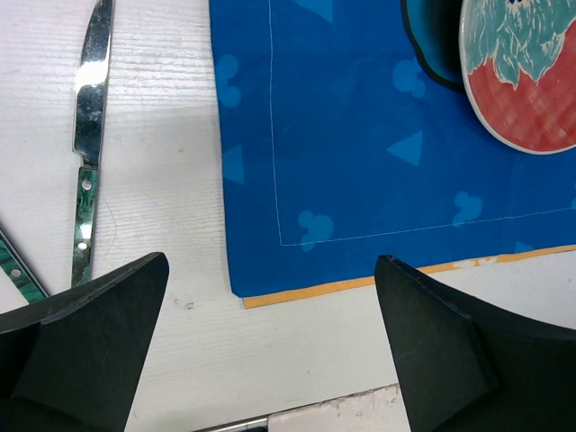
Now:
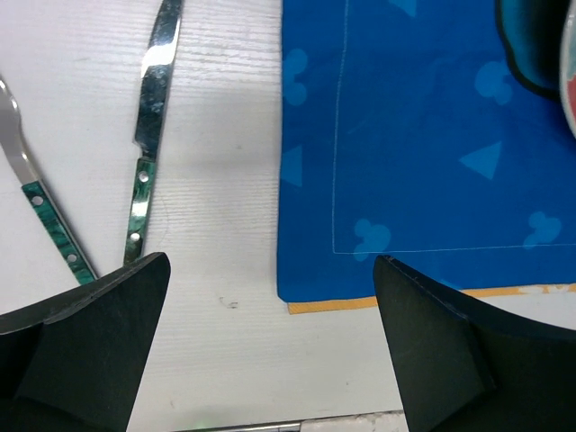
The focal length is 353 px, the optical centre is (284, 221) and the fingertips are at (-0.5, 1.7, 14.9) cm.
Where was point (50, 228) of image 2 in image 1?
out of view
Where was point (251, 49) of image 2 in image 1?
[184, 56]
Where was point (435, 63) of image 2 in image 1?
[355, 63]
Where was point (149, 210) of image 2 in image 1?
[94, 218]
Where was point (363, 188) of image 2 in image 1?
[302, 181]
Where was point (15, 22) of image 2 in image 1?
out of view
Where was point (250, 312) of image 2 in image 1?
[206, 311]
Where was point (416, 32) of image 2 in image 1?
[335, 35]
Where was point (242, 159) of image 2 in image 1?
[185, 162]
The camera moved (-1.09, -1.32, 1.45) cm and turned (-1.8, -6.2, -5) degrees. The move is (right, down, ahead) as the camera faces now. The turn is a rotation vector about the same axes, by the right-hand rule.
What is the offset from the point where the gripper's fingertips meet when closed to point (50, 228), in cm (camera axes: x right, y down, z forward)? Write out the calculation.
Match in image 1: out of view, so can't triangulate
Depth ≈ 24.1 cm
Right of the camera ≈ -16.2 cm
Down from the camera ≈ 0.5 cm
Offset = (right, down, depth) - fingertips = (-16.2, 0.5, 24.1) - (-0.5, 1.7, 14.9) = (-15.7, -1.2, 9.2) cm
Between the fingers? no
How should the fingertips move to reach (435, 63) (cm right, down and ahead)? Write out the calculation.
Match in image 1: (355, 63)
Lens distortion: small
With the camera's turn undone = (355, 63) rotated by (1.8, 6.2, 5) degrees = (412, 53)
Shift in x = 412 - 435 = -23 px
Pixels from centre = 412 - 284 = 128 px
Depth = (focal length · move right - pixels from centre · move ahead) / shift = (353 · (-1.09) - 128 · 1.45) / (-23) = (-384.77 - 185.6) / (-23) = -570.37 / (-23) = 24.8 cm
Right of the camera ≈ 10.7 cm
Down from the camera ≈ -11.3 cm
Offset = (right, down, depth) - fingertips = (10.7, -11.3, 24.8) - (-0.5, 1.7, 14.9) = (11.2, -13.0, 9.9) cm
Between the fingers? no
